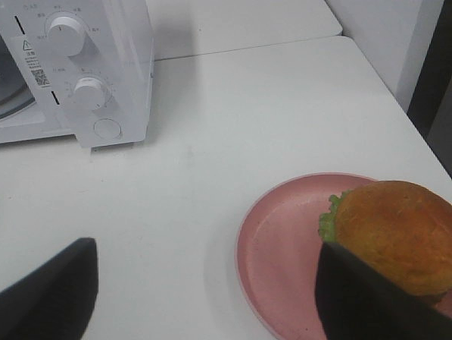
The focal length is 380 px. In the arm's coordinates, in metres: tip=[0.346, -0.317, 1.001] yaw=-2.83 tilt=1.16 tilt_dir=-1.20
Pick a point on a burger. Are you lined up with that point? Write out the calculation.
Burger: at (399, 231)
Where the gripper would land if lowered vertically: below the image
Gap right in the image: about 0.123 m
Gap up in the image: about 0.096 m
Image right, in the arm's axes = (cos(yaw), sin(yaw)) = (cos(-2.83), sin(-2.83)) = (-0.952, -0.307)
Image up, in the arm's axes = (-sin(yaw), cos(yaw)) = (0.307, -0.952)
Move = gap right * image right + gap up * image up = 0.123 * (-0.952, -0.307) + 0.096 * (0.307, -0.952) = (-0.088, -0.129) m
Goal = tip + move = (0.346, -0.317) + (-0.088, -0.129) = (0.258, -0.446) m
Length of the move = sqrt((-0.088)^2 + (-0.129)^2) = 0.156 m
Lined up (within 0.02 m)? 0.156 >= 0.02, so no
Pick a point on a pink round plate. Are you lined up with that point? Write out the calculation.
Pink round plate: at (285, 251)
Where the gripper would land if lowered vertically: below the image
Gap right in the image: about 0.057 m
Gap up in the image: about 0.151 m
Image right, in the arm's axes = (cos(yaw), sin(yaw)) = (cos(-2.83), sin(-2.83)) = (-0.952, -0.307)
Image up, in the arm's axes = (-sin(yaw), cos(yaw)) = (0.307, -0.952)
Move = gap right * image right + gap up * image up = 0.057 * (-0.952, -0.307) + 0.151 * (0.307, -0.952) = (-0.008, -0.161) m
Goal = tip + move = (0.346, -0.317) + (-0.008, -0.161) = (0.338, -0.478) m
Length of the move = sqrt((-0.008)^2 + (-0.161)^2) = 0.161 m
Lined up (within 0.02 m)? 0.161 >= 0.02, so no
